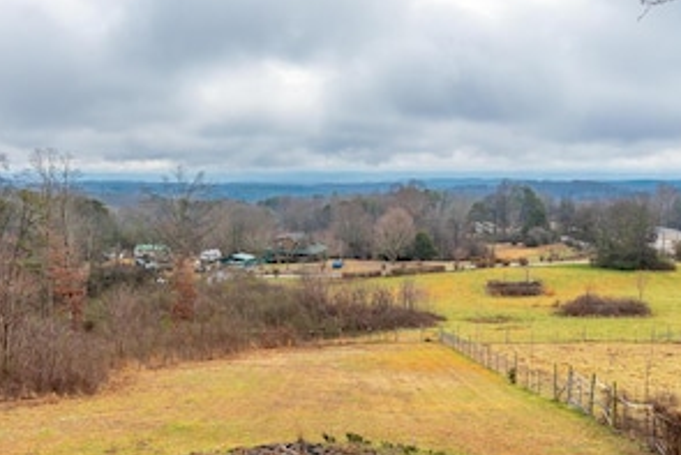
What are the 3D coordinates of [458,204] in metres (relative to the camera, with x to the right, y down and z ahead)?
(12.50, -2.53, 79.03)

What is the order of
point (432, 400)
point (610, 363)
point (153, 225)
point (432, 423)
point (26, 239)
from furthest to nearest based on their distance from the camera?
point (153, 225)
point (610, 363)
point (26, 239)
point (432, 400)
point (432, 423)

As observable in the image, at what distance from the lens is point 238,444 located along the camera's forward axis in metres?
13.2

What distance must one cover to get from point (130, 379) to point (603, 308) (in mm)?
30779

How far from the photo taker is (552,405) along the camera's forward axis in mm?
19614

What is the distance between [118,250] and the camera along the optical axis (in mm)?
33873

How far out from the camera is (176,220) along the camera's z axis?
32195mm

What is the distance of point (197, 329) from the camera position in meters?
27.7

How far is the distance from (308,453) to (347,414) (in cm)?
631

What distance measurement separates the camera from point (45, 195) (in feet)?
81.8

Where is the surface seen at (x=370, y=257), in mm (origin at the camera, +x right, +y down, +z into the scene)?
(2075, 2571, 57312)

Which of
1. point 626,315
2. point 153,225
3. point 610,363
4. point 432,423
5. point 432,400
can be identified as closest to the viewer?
point 432,423

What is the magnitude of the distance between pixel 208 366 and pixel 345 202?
45.0m

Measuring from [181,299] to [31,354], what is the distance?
1185 cm

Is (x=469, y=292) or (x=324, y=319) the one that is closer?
(x=324, y=319)

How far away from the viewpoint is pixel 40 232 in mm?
23951

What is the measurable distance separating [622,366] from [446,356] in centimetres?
633

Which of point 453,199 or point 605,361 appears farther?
point 453,199

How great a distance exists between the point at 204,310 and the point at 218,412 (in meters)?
14.3

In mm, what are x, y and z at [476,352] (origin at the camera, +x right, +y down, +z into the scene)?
(5226, 5081, 28433)

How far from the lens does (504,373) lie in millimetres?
24719

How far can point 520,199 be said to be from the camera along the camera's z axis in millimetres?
78542
